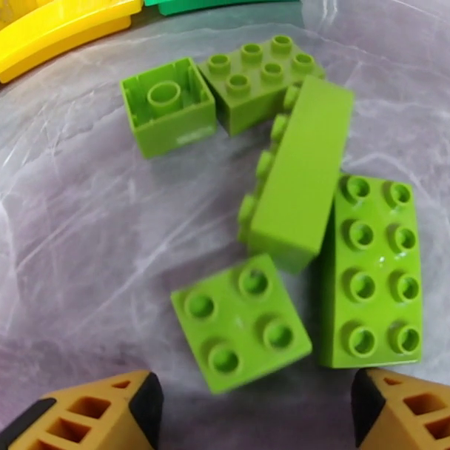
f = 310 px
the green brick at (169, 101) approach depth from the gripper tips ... 5.8 cm
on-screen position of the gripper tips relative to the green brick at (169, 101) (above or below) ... below
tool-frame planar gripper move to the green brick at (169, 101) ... left 3.5 cm; up 7.9 cm
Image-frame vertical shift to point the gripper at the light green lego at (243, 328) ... up
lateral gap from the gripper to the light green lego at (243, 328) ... left 0.6 cm
